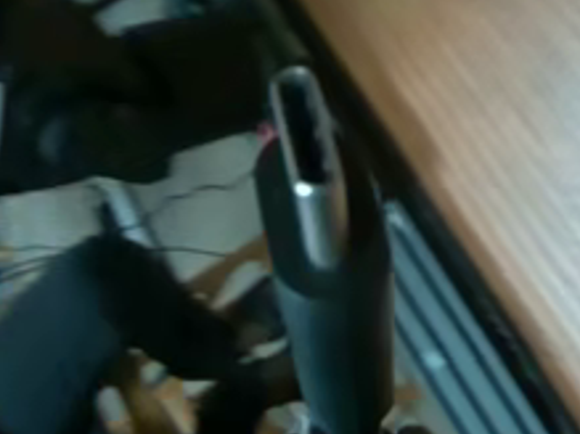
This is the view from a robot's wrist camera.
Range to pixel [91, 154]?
around 341 mm
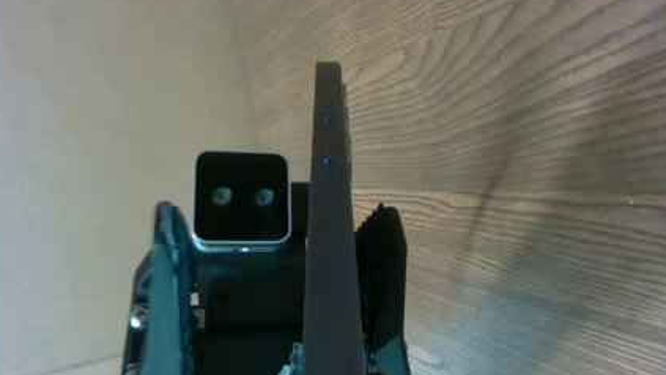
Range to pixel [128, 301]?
around 852 mm
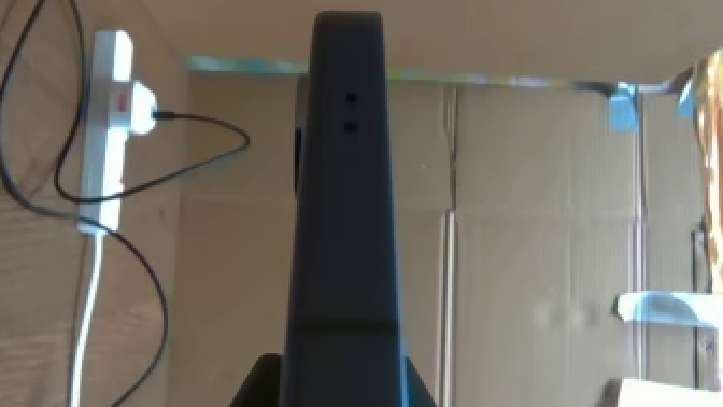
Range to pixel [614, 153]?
around 1185 mm
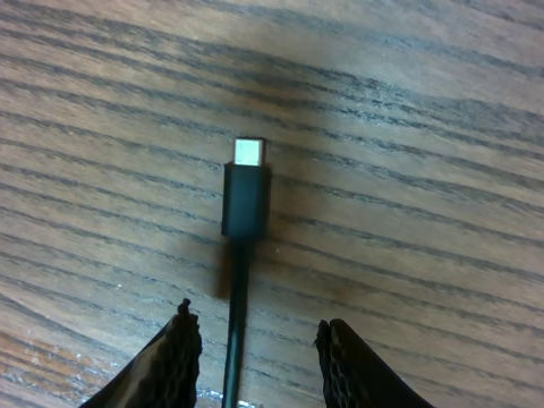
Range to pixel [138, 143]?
around 105 mm
